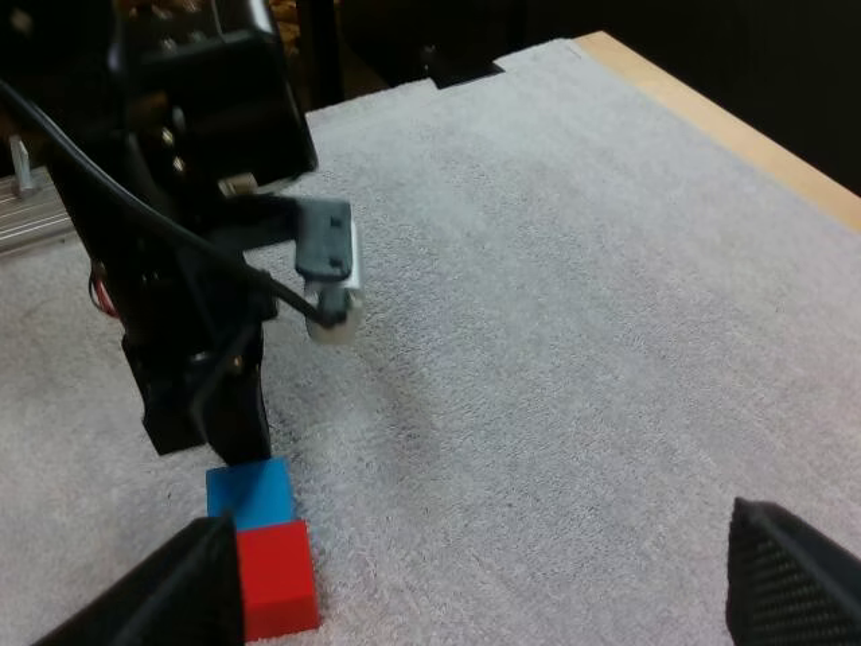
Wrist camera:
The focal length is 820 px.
Depth estimate for the blue cube at pixel (252, 490), please. (Unit: mm)
Answer: 413 millimeters
Can I get the width of the blue cube at pixel (252, 490) (mm)?
Answer: 41 millimeters
What is the depth value of the red cube at pixel (276, 568) (mm)?
Answer: 383 millimeters
how far is it the red cube at pixel (276, 568) to the blue cube at pixel (252, 490)
(Unit: mm)
Answer: 46 millimeters
